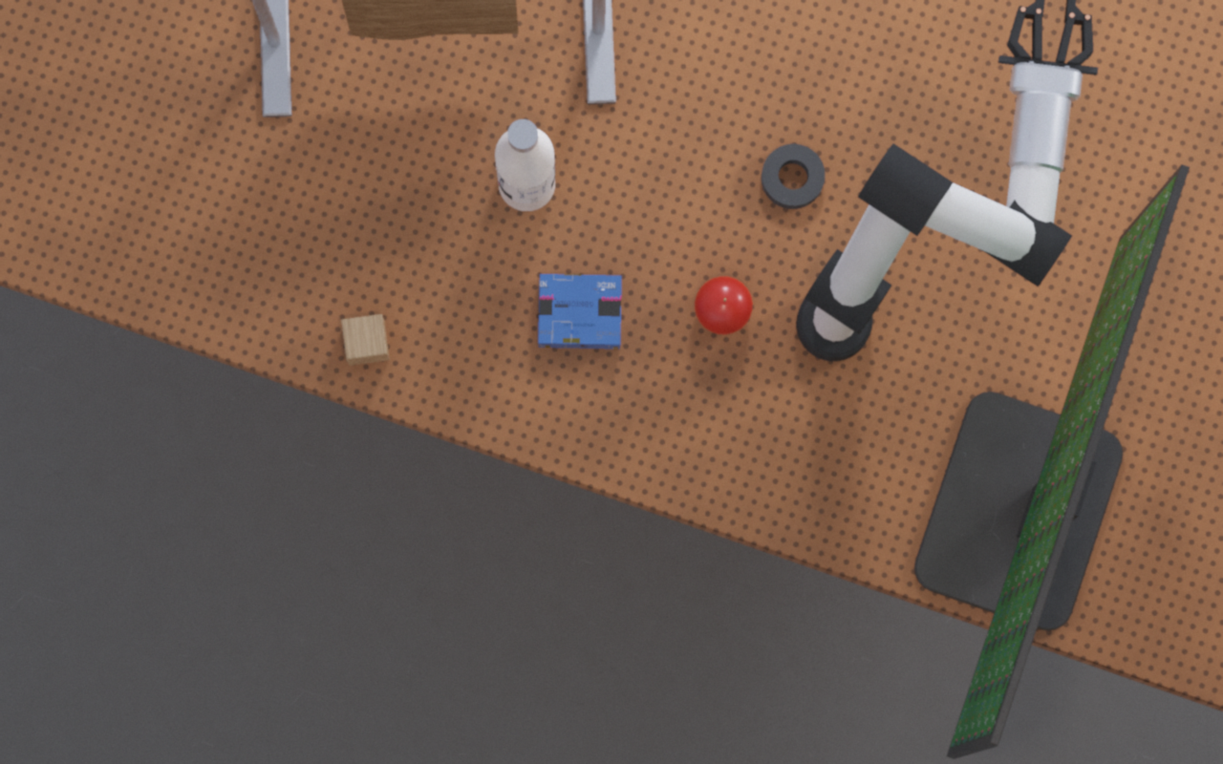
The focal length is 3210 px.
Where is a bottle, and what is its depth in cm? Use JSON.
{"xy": [525, 166], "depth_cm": 322.6}
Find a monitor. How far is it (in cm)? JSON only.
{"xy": [1041, 514], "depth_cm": 305.2}
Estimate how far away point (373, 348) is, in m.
3.324
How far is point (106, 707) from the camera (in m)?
4.065
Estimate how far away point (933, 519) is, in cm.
333.5
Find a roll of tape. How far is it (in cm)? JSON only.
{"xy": [799, 159], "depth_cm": 338.2}
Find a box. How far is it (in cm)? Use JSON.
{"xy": [579, 311], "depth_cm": 334.7}
